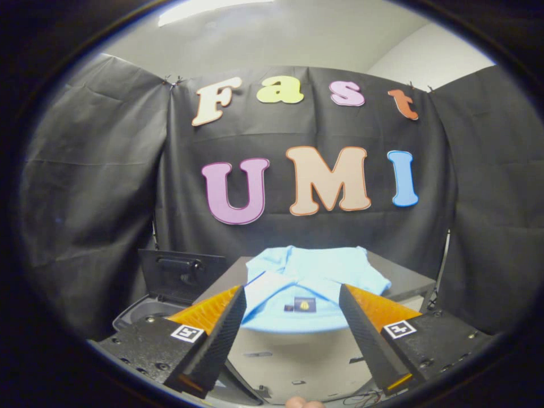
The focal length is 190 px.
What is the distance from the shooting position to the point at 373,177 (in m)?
0.69

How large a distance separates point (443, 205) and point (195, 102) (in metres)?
1.47

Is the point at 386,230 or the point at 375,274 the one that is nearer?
the point at 375,274

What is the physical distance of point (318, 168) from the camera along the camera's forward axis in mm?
692

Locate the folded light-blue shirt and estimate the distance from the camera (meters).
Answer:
(314,283), 0.241 meters

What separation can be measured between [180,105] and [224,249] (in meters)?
0.91

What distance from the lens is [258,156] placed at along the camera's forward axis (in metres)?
0.74

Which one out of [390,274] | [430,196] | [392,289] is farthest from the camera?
[430,196]

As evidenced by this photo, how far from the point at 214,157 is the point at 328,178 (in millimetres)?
500

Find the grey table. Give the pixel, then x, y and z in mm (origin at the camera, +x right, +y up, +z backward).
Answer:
(410, 280), at (233, -152, -226)

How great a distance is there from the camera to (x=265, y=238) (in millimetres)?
770

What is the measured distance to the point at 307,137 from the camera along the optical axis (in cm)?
71.5

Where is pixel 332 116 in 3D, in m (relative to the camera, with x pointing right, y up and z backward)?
(0.256, 0.457, -0.717)

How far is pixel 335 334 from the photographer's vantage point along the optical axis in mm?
187

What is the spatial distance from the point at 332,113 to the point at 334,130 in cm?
11.0

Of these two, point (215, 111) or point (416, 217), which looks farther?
point (215, 111)

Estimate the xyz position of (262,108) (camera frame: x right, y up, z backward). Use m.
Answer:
(-0.060, 0.501, -0.747)

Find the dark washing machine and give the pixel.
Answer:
(152, 311)

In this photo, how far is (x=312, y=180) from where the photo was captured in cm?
69.8

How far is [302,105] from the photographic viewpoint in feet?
2.40
